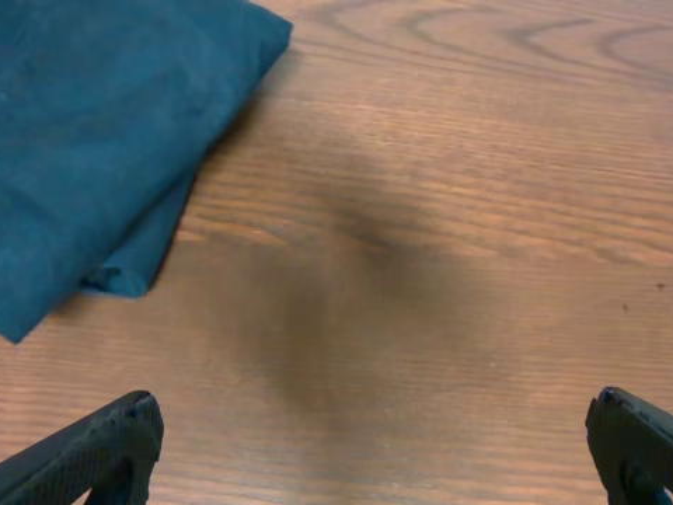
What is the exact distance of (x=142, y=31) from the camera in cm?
31.0

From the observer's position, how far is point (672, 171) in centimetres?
38.4

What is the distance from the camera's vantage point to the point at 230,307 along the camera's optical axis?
1.057 feet

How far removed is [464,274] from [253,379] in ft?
0.552

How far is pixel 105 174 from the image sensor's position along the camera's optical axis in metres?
0.276

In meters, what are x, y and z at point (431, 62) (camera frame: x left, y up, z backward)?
(-0.091, 0.182, -0.430)

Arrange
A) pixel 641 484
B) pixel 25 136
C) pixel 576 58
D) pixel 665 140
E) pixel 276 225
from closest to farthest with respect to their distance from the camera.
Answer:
1. pixel 641 484
2. pixel 25 136
3. pixel 276 225
4. pixel 665 140
5. pixel 576 58

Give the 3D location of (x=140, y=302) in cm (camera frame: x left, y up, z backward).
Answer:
(13.3, -3.4, -32.3)

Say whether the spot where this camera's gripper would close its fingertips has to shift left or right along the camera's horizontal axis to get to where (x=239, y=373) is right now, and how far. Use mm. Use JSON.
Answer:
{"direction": "left", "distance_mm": 70}

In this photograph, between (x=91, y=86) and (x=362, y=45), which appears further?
(x=362, y=45)

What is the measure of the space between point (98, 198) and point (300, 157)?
15.8 centimetres

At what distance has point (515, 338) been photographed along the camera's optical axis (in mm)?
316

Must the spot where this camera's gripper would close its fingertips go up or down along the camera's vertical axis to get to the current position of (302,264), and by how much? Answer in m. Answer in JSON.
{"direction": "up", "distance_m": 0.025}

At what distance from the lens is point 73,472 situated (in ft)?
0.238

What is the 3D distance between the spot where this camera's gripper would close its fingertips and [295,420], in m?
0.212

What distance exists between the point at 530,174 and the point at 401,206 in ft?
0.392

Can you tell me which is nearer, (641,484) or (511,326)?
(641,484)

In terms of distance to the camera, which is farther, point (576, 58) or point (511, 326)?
point (576, 58)

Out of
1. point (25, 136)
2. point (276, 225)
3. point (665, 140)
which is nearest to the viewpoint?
point (25, 136)

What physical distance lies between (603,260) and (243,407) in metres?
0.291

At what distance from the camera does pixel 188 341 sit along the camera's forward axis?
312 mm

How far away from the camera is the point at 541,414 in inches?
11.59

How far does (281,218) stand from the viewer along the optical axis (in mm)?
353

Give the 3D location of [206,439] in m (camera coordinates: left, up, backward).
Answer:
(0.079, -0.115, -0.286)

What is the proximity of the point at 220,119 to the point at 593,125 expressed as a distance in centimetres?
33.0

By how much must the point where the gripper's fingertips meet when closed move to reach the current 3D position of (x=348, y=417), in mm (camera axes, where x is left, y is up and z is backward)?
(-1, -72, -198)

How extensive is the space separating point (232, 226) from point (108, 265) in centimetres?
8.9
